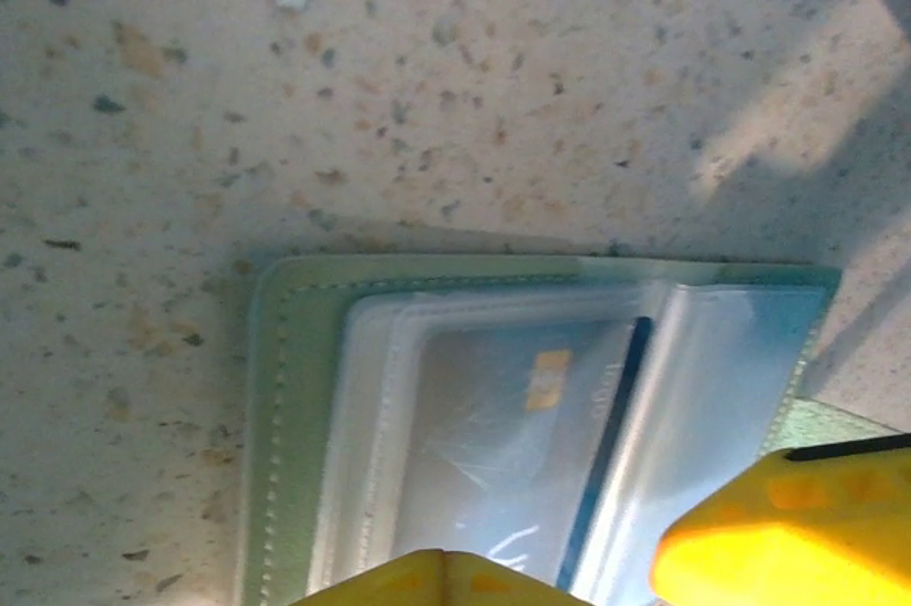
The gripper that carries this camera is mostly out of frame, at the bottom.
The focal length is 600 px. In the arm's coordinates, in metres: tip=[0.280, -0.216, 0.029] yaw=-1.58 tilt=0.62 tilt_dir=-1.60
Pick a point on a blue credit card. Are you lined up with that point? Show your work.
Blue credit card: pixel (496, 429)
Spot straight below the gripper: (393, 530)
Error right in the picture ≈ 0.022 m
Error up in the picture ≈ 0.012 m
Picture right, in the arm's axes = (cos(yaw), sin(yaw)) = (cos(-1.58), sin(-1.58)) = (-0.009, -1.000)
Picture up, in the arm's axes = (-sin(yaw), cos(yaw)) = (1.000, -0.009)
Move = error right × picture right + error up × picture up = 0.022 × (-0.009, -1.000) + 0.012 × (1.000, -0.009) = (0.012, -0.022) m
Goal = tip + move = (0.280, -0.216) + (0.012, -0.022) = (0.292, -0.238) m
Length of the move = √(0.012² + (-0.022)²) = 0.025 m
Lined up (within 0.02 m)? 0.025 ≥ 0.02, so no
